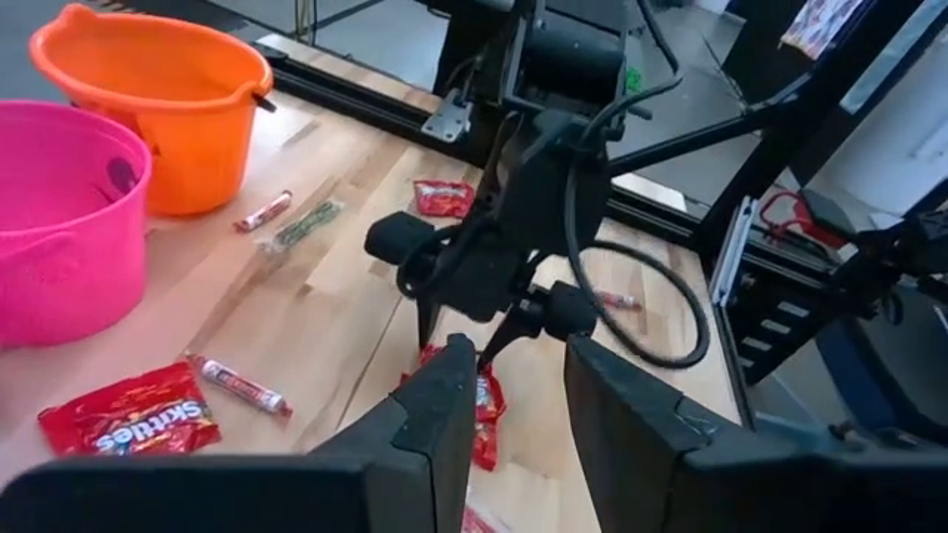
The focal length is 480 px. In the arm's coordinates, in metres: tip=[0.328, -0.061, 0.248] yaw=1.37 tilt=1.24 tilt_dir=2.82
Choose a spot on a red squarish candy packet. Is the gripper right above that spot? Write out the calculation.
Red squarish candy packet: at (142, 415)
Going straight down, the gripper lands: below the image
Gap right in the image ≈ -0.155 m
Gap up in the image ≈ 0.103 m
Image right, in the arm's axes = (cos(yaw), sin(yaw)) = (cos(1.37), sin(1.37)) = (0.199, 0.980)
Image up, in the arm's axes = (-sin(yaw), cos(yaw)) = (-0.980, 0.199)
Move = gap right × image right + gap up × image up = -0.155 × (0.199, 0.980) + 0.103 × (-0.980, 0.199) = (-0.132, -0.131) m
Target = tip + move = (0.328, -0.061) + (-0.132, -0.131) = (0.196, -0.192) m
Length of the move = √((-0.132)² + (-0.131)²) = 0.186 m
Lined up (within 0.02 m)? 0.186 ≥ 0.02, so no
